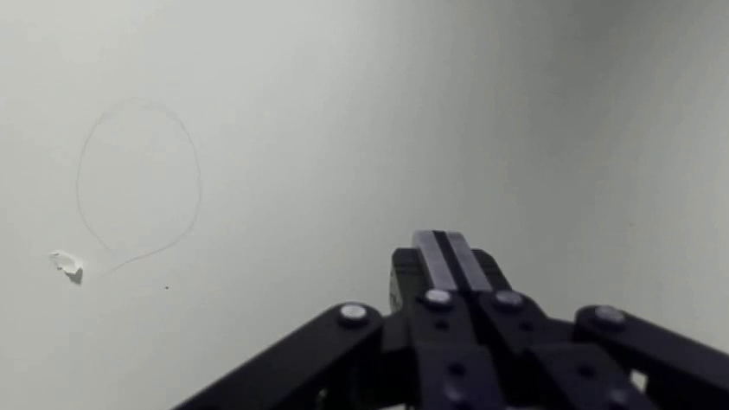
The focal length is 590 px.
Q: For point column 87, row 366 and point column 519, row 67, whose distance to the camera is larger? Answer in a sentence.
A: Measured from the camera, the farther of point column 87, row 366 and point column 519, row 67 is point column 87, row 366.
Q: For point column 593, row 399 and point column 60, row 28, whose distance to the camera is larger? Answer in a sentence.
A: Measured from the camera, the farther of point column 593, row 399 and point column 60, row 28 is point column 60, row 28.
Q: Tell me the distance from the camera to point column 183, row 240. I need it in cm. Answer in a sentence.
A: Looking through the camera, point column 183, row 240 is about 33.9 cm away.
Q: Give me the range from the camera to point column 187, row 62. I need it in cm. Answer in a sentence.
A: Looking through the camera, point column 187, row 62 is about 31.9 cm away.
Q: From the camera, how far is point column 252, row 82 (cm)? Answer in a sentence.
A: The picture puts point column 252, row 82 at a depth of 31.4 cm.
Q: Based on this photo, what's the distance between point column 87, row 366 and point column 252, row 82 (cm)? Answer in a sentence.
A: The real-world distance between point column 87, row 366 and point column 252, row 82 is approximately 21.2 cm.
